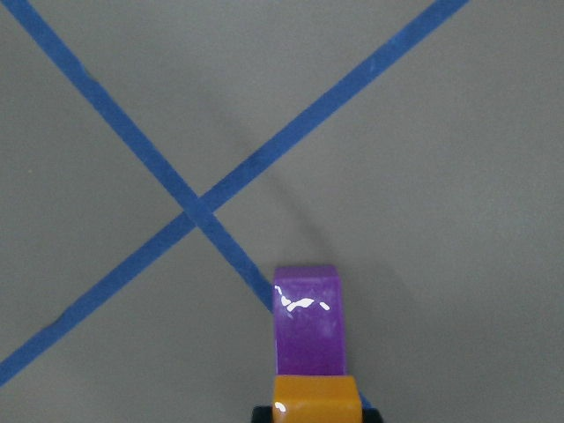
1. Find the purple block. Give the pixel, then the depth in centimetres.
(307, 322), 17.7 cm
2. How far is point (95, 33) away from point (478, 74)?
18.2 cm.
